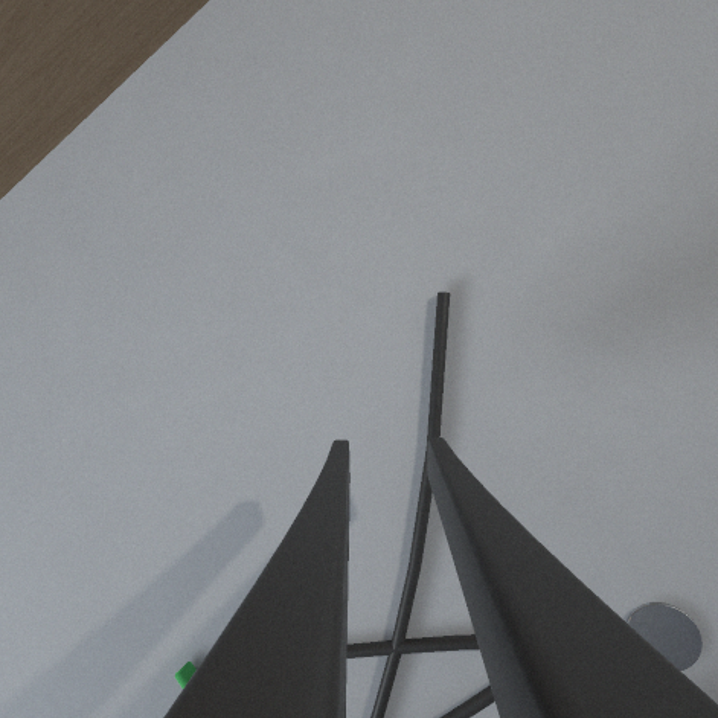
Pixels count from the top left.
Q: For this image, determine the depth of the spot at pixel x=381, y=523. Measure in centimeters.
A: 21.3
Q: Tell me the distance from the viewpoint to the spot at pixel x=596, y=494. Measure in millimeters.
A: 189
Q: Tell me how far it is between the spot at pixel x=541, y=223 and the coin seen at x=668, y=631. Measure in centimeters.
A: 16.3
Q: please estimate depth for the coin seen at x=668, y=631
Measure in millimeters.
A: 180
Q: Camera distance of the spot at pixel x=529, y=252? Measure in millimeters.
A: 198
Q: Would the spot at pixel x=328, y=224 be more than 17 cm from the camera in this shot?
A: Yep.
